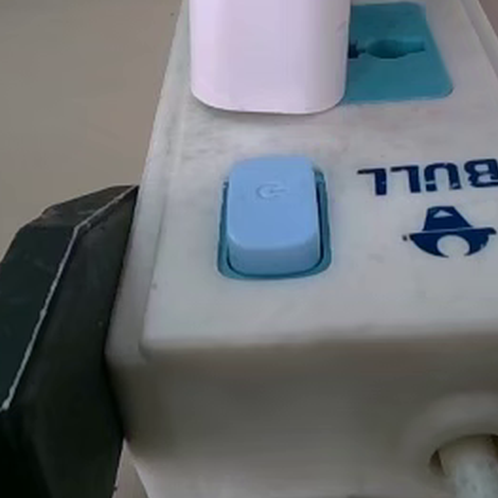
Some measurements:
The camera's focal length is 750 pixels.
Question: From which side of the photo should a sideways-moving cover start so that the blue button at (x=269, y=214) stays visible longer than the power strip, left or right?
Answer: right

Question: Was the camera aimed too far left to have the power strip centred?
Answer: yes

